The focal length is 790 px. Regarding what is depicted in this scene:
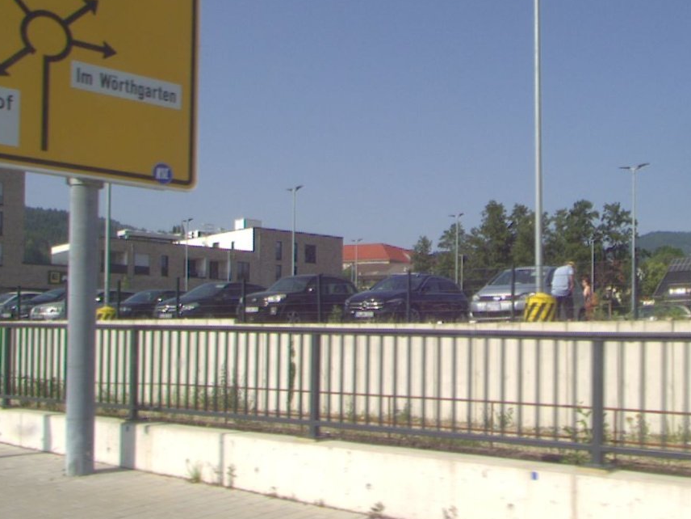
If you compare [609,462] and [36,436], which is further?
[609,462]

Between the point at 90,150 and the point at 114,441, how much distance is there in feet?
8.71

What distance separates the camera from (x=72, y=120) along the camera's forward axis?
24.3 ft

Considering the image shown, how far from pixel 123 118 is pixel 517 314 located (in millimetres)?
9606

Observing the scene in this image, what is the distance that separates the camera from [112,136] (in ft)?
24.9

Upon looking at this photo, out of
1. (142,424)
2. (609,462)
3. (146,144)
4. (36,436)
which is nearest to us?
(146,144)

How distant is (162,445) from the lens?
7.39 metres

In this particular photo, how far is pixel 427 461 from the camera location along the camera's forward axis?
12.3 metres

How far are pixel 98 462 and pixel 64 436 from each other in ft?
2.66

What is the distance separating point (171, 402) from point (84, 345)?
488 cm

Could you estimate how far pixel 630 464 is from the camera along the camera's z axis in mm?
10127

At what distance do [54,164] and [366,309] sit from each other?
36.1ft

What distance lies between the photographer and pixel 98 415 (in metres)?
7.91

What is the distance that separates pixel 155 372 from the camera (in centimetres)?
2191

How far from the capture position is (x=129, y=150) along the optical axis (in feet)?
25.2

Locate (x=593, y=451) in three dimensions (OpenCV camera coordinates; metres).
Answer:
(3.29, 2.44, 10.09)

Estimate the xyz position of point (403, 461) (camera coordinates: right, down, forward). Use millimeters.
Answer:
(962, 3153, 12681)

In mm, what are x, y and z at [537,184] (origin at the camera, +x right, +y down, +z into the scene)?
(3903, -1445, 15852)

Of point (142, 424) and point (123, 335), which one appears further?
point (123, 335)

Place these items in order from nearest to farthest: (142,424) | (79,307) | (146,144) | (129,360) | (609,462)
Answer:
1. (146,144)
2. (609,462)
3. (142,424)
4. (129,360)
5. (79,307)

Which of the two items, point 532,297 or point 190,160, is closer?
point 190,160

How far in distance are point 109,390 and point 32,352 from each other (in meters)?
19.4

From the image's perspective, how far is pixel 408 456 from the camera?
12.7 metres
